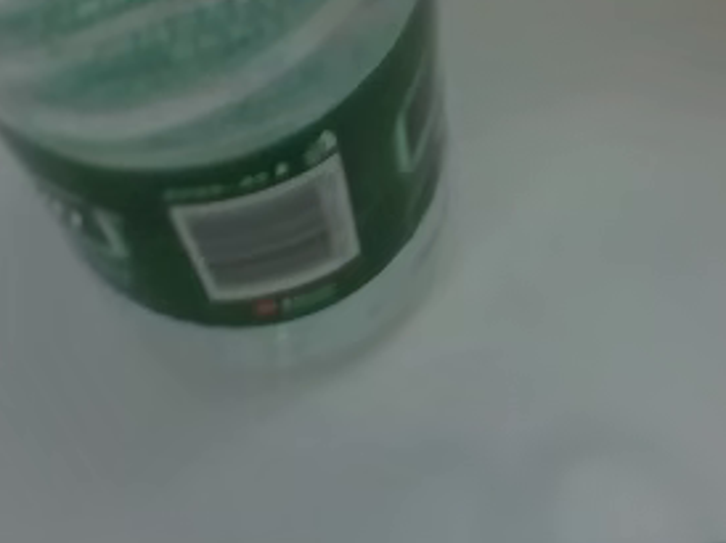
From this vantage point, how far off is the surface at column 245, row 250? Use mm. 200 millimetres
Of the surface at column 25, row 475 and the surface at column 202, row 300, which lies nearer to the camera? The surface at column 202, row 300
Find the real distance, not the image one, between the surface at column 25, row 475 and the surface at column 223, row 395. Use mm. 33 millimetres
